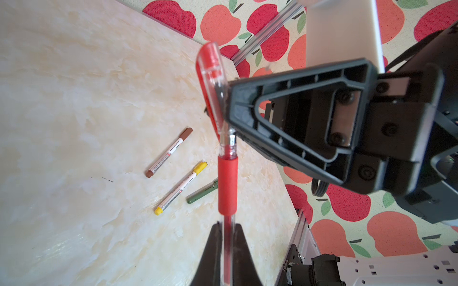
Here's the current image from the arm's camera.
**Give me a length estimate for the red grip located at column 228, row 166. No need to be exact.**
0.03 meters.

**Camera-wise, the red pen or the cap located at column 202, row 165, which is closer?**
The red pen.

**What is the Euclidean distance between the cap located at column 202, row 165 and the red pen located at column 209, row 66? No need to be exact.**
0.30 meters.

